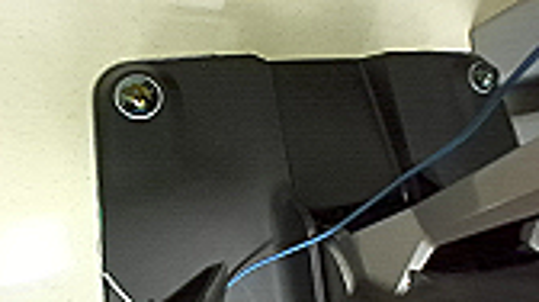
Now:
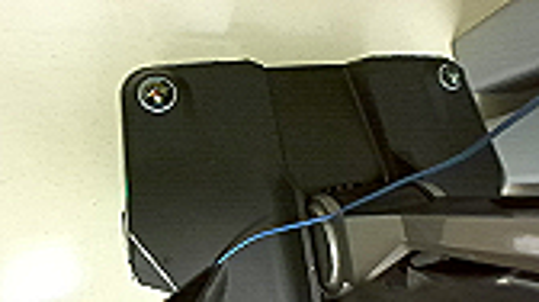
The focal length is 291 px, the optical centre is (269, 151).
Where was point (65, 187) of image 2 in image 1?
[38, 191]
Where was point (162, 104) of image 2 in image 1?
[143, 110]
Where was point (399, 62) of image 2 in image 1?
[423, 59]
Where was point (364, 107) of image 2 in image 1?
[382, 111]
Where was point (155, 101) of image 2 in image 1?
[135, 105]
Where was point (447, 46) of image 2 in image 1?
[465, 34]
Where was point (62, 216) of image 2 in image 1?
[35, 223]
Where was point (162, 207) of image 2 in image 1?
[143, 236]
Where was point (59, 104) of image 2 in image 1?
[28, 94]
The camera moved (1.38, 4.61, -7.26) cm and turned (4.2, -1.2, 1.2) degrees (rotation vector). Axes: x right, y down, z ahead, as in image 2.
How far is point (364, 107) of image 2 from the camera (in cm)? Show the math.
Same point in image 1: (382, 111)
Lens distortion: small
Without the rotation = (382, 111) rotated by (-4.2, 1.2, -1.2) degrees = (388, 130)
Shift in x = 388 - 364 = 24 px
Pixels from centre = 388 - 269 = 119 px
Depth = (focal length · move right - pixels from centre · move ahead) / shift = (291 · 1.38 - 119 · (-7.26)) / 24 = (401.58 - (-863.94)) / 24 = 1265.52 / 24 = 52.7 cm
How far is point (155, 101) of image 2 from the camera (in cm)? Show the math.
Same point in image 1: (135, 105)
Lens distortion: small
Without the rotation = (135, 105) rotated by (-4.2, 1.2, -1.2) degrees = (143, 130)
Shift in y = 130 - 101 = 29 px
Pixels from centre = 130 - 151 = -21 px
Depth = (focal length · move down - pixels from centre · move ahead) / shift = (291 · 4.61 - (-21) · (-7.26)) / 29 = (1341.51 - 152.46) / 29 = 1189.05 / 29 = 41.0 cm
